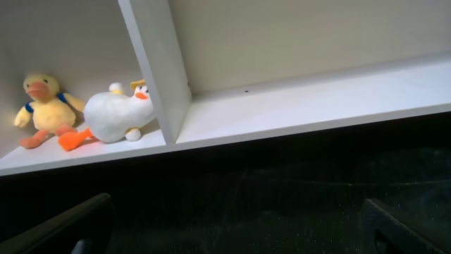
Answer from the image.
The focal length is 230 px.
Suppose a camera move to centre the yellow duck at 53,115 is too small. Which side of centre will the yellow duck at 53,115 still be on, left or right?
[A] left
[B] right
[A]
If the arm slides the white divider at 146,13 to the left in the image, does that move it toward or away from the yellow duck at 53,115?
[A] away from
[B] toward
[B]
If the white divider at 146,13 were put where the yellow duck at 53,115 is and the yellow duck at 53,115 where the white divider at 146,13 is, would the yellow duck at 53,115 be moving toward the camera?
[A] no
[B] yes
[B]
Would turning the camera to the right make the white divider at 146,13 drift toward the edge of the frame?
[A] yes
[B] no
[A]
